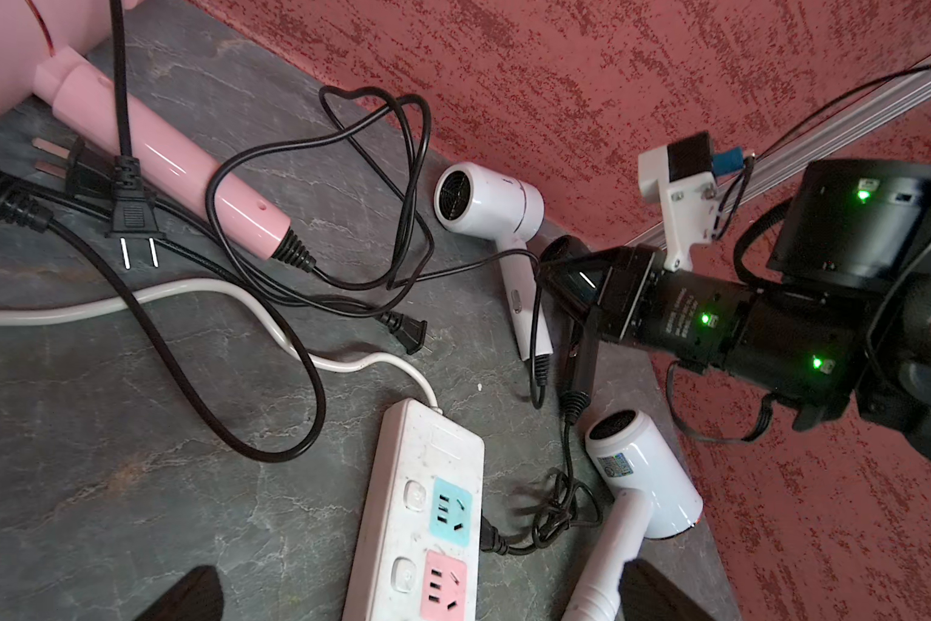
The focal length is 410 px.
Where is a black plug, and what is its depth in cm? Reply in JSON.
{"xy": [409, 329], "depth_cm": 33.0}
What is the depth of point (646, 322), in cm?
29.0
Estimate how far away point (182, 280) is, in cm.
23.2
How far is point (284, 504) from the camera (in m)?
0.232
